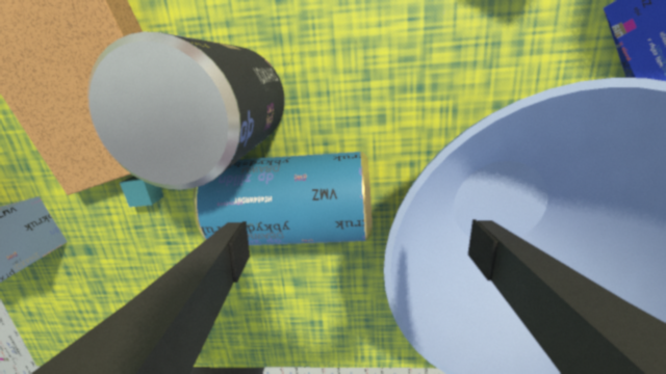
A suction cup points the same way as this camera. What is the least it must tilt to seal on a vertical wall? 69°
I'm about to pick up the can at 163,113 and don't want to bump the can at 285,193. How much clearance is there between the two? 0.6 centimeters
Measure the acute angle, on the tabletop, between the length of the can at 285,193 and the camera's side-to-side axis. 5°
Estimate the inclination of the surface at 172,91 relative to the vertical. 90°
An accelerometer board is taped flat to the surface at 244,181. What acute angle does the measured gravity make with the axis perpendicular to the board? 48°
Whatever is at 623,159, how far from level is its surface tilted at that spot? 54°
